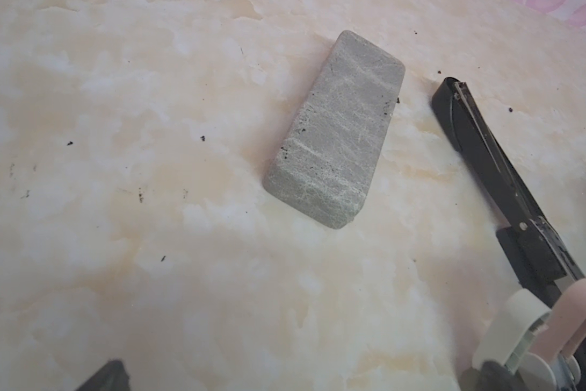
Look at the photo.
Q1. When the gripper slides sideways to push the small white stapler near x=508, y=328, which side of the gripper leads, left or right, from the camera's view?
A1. Right.

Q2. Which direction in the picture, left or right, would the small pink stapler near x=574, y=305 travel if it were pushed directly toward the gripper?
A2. Left.

